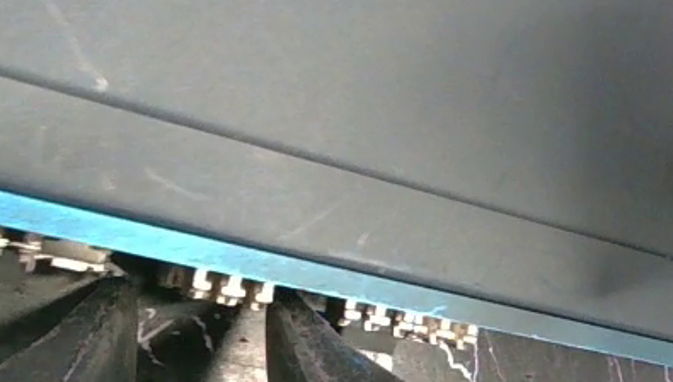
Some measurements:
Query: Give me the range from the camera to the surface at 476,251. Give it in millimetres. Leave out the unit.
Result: 134
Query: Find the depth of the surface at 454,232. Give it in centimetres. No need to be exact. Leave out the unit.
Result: 13
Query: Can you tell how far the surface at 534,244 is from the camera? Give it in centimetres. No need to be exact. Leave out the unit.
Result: 14
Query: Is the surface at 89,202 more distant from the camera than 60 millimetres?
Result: Yes.
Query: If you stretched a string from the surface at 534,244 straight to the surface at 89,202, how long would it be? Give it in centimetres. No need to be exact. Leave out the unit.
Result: 8
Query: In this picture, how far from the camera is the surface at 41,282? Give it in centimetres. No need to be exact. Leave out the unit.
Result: 14
